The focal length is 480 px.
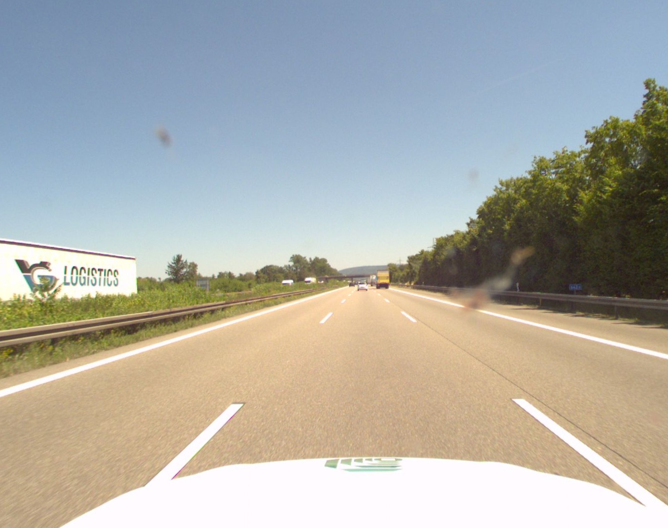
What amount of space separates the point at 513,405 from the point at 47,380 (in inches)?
281

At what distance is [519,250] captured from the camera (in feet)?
119

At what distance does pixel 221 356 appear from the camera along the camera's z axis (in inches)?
398

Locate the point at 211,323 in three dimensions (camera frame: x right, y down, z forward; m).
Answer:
(-4.70, 2.32, 18.77)

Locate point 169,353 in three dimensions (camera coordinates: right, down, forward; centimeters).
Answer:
(-362, 198, 1074)

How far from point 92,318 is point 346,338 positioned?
252 inches

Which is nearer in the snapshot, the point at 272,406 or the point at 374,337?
the point at 272,406

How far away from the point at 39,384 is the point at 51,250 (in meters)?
19.0

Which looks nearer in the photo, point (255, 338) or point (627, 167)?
point (255, 338)

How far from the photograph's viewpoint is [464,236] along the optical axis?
5828 centimetres

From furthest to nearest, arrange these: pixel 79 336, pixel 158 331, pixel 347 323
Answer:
pixel 347 323
pixel 158 331
pixel 79 336

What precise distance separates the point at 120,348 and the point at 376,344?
20.2 ft

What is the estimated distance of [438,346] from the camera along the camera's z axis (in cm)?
1095

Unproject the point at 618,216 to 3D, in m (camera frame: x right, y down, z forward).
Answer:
(12.98, -2.11, 21.11)

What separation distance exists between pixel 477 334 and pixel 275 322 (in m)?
8.26

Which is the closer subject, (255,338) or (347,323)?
(255,338)

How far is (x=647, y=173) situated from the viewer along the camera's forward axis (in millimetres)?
20610

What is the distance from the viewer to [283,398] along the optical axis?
626cm

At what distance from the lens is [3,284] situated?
68.5ft

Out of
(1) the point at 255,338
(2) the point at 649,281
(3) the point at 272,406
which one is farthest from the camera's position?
(2) the point at 649,281

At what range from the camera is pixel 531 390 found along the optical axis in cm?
630

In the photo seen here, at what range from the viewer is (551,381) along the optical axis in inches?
269

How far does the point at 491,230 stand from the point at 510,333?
32.0 metres
